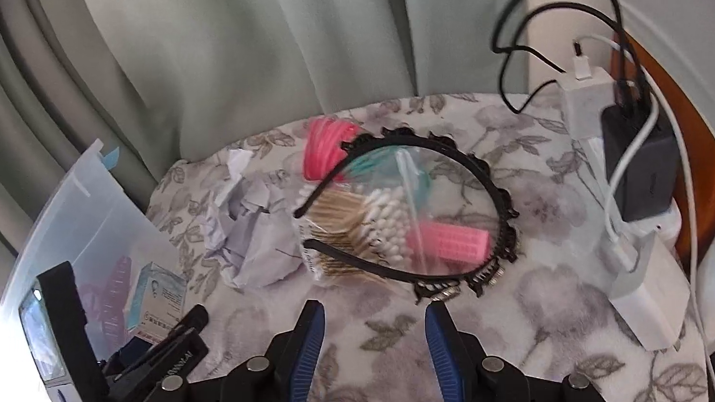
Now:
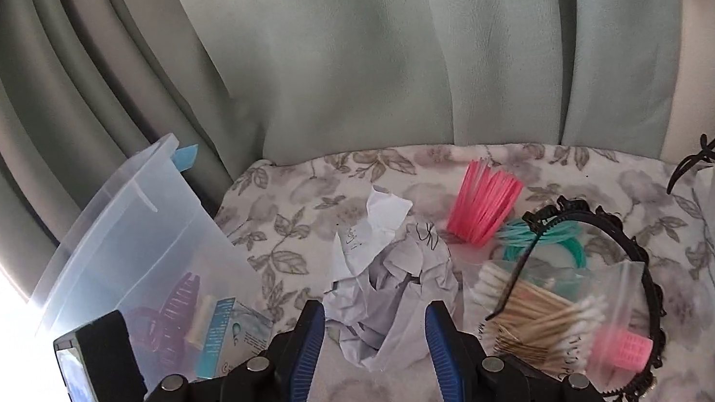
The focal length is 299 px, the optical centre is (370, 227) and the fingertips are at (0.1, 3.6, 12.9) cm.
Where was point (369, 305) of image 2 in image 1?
[224, 228]
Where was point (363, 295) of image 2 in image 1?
[219, 220]
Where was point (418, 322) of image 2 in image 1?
[270, 243]
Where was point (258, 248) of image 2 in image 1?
[176, 230]
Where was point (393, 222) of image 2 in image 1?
[239, 167]
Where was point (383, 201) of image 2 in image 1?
[236, 156]
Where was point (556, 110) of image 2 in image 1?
[401, 65]
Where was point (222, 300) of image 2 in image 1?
[144, 266]
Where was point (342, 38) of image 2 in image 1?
[224, 43]
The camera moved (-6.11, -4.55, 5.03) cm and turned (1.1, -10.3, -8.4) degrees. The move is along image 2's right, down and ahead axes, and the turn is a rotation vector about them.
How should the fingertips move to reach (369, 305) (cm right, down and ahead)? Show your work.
Match in image 1: (224, 228)
Lens distortion: small
With the camera's turn undone = (224, 228) rotated by (-1.1, 10.3, 8.4) degrees = (287, 217)
Shift in y = 217 - 305 = -88 px
Pixels from centre = 217 - 227 = -10 px
Depth = (focal length · move down - pixels from centre · move ahead) / shift = (299 · (-4.55) - (-10) · 5.03) / (-88) = (-1360.45 - (-50.3)) / (-88) = -1310.15 / (-88) = 14.9 cm
Right of the camera = (x - centre x) · depth / focal length = (369 - 370) · 14.9 / 299 = 0.0 cm
Down from the camera = (y - centre y) · depth / focal length = (305 - 227) · 14.9 / 299 = 3.9 cm
Offset = (right, down, depth) - fingertips = (0.0, 3.9, 14.9) - (0.1, 3.6, 12.9) = (-0.1, 0.3, 2.0) cm
Between the fingers? no
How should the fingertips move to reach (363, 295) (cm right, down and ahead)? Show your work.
Match in image 1: (219, 220)
Lens distortion: noticeable, but triangulation still works here
With the camera's turn undone = (219, 220) rotated by (-1.1, 10.3, 8.4) degrees = (283, 209)
Shift in y = 209 - 295 = -86 px
Pixels from centre = 209 - 227 = -18 px
Depth = (focal length · move down - pixels from centre · move ahead) / shift = (299 · (-4.55) - (-18) · 5.03) / (-86) = (-1360.45 - (-90.54)) / (-86) = -1269.91 / (-86) = 14.8 cm
Right of the camera = (x - centre x) · depth / focal length = (363 - 370) · 14.8 / 299 = -0.3 cm
Down from the camera = (y - centre y) · depth / focal length = (295 - 227) · 14.8 / 299 = 3.4 cm
Offset = (right, down, depth) - fingertips = (-0.3, 3.4, 14.8) - (0.1, 3.6, 12.9) = (-0.4, -0.2, 1.9) cm
Between the fingers? no
